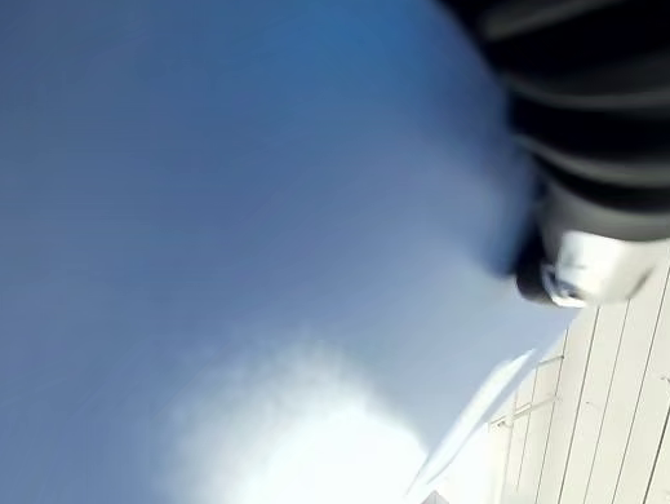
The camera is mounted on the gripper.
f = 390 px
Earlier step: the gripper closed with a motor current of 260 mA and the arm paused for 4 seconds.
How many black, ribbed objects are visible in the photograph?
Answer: There is one black, ribbed object visible.
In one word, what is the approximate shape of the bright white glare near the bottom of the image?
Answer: Round
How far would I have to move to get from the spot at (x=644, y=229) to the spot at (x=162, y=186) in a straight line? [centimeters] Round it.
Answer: 6 centimetres
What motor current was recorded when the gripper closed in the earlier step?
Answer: The recorded motor current was 260 mA.
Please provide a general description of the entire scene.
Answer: A blurred, smooth blue area fills most of the view, with a bright white glare near the bottom. A black, ribbed part with a silvery end extends in from the upper right. Behind it, at the lower right, is a pale surface marked with thin dark lines.
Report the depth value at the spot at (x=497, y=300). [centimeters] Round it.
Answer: 8 centimetres
